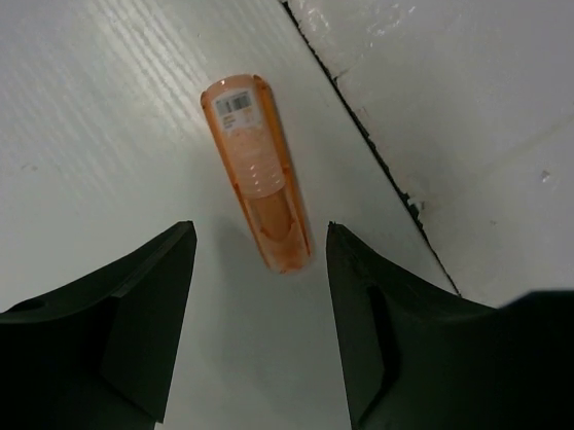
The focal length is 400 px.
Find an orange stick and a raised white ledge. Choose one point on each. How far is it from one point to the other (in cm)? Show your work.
Orange stick: pixel (256, 183), depth ≈ 16.3 cm
Raised white ledge: pixel (477, 90), depth ≈ 16.3 cm
Difference in the image plane ≈ 9.8 cm
Depth difference = 16.3 - 16.3 = 0.0 cm
Total distance = √(difference in the image plane² + depth difference²) = √(9.8² + 0.0²) = 9.8 cm
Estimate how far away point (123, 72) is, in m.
0.17
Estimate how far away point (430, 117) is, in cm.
16.5
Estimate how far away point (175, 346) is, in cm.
12.6
